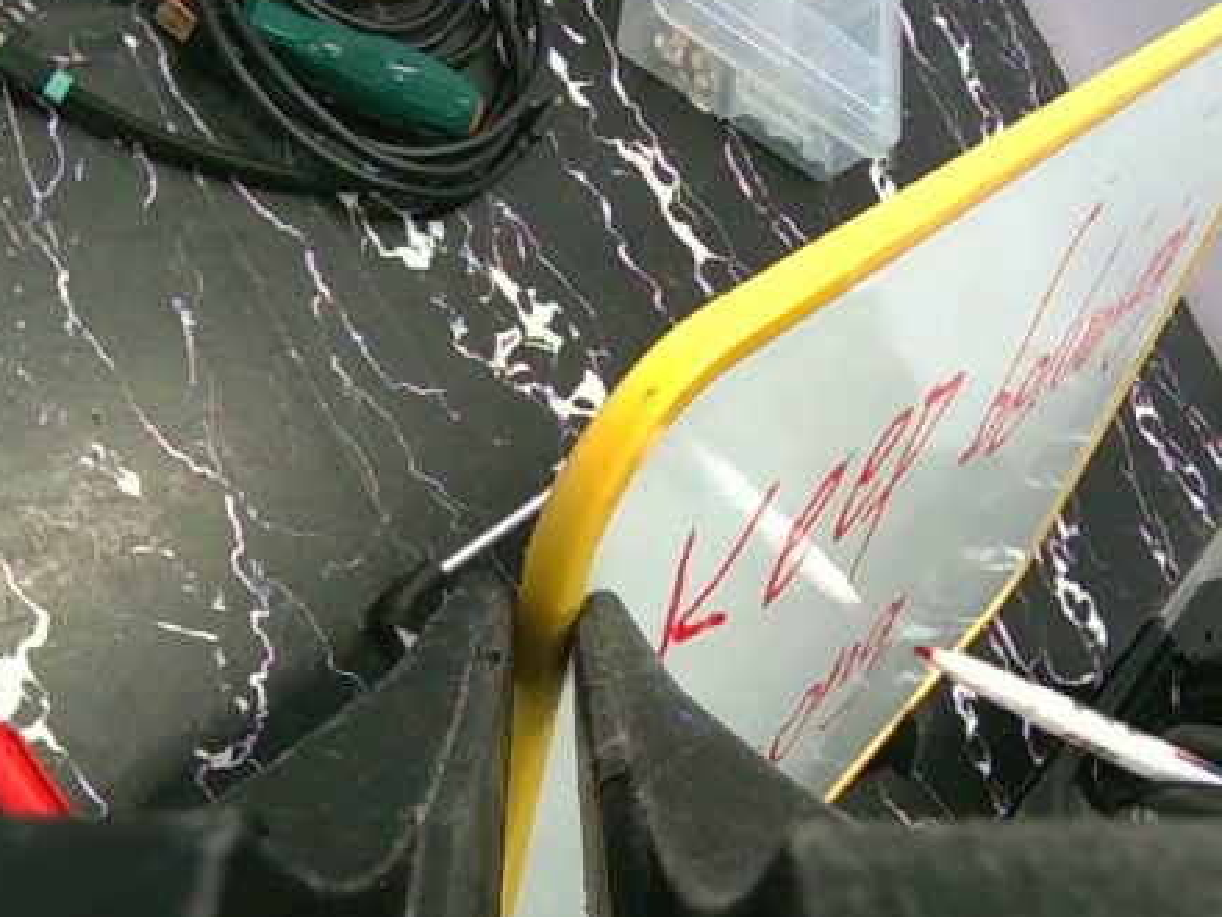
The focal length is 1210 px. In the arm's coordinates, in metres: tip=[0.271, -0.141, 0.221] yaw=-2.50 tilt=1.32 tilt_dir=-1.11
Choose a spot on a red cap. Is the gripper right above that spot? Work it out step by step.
Red cap: at (9, 765)
Where the gripper would land: (539, 601)
Gap right in the picture: about -0.018 m
Gap up in the picture: about 0.001 m
Picture right, in the arm's axes = (cos(yaw), sin(yaw)) = (cos(-2.50), sin(-2.50)) = (-0.801, -0.598)
Picture up, in the arm's axes = (-sin(yaw), cos(yaw)) = (0.598, -0.801)
Move = gap right * picture right + gap up * picture up = -0.018 * (-0.801, -0.598) + 0.001 * (0.598, -0.801) = (0.015, 0.010) m
New position = tip + move = (0.271, -0.141) + (0.015, 0.010) = (0.286, -0.131) m
Distance to move = sqrt(0.015^2 + 0.010^2) = 0.018 m
Lined up (within 0.02 m)? 0.018 < 0.02, so yes
